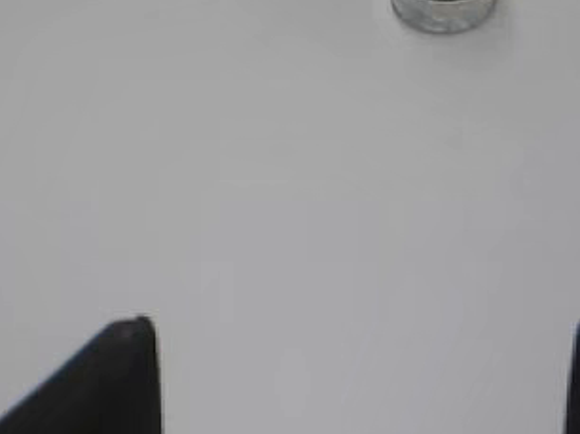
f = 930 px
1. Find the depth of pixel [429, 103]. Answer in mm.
469mm
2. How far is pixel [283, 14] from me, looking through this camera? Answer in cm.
51.6cm
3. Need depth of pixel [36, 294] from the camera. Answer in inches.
16.3in
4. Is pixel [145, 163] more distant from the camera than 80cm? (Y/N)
N
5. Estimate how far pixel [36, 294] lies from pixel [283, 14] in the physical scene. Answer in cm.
20.7cm
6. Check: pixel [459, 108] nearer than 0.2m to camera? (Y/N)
N
